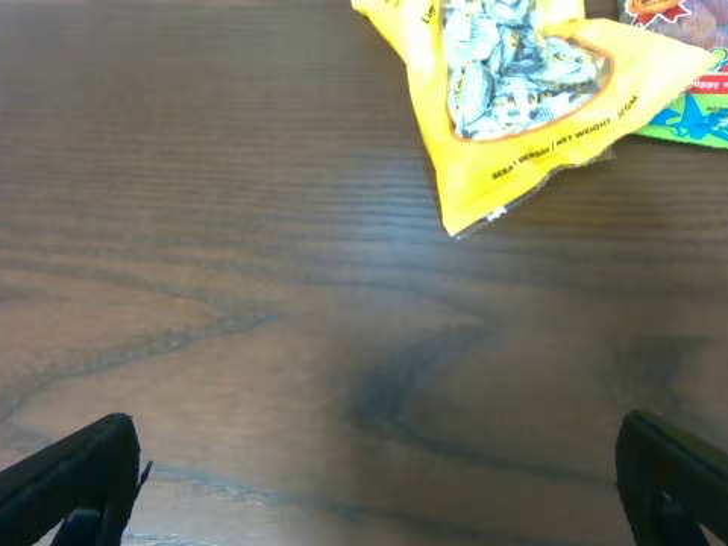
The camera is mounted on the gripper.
Which way must you shift to be aligned with the yellow packet at (534, 90): left or right? Use a full sentence.
=> In the photo, the yellow packet at (534, 90) is found to the right of the gripper.
Q: Based on the wrist camera image, which vertical direction must the end effector shift to point directly at the yellow packet at (534, 90)? Use a full sentence.
=> From the wrist cam's viewpoint, getting the tool on the yellow packet at (534, 90) means going up.
So how far away from us is the yellow packet at (534, 90) in this picture? Use a full sentence.
=> In camera coordinates, the yellow packet at (534, 90) has a depth of 18.6 cm.
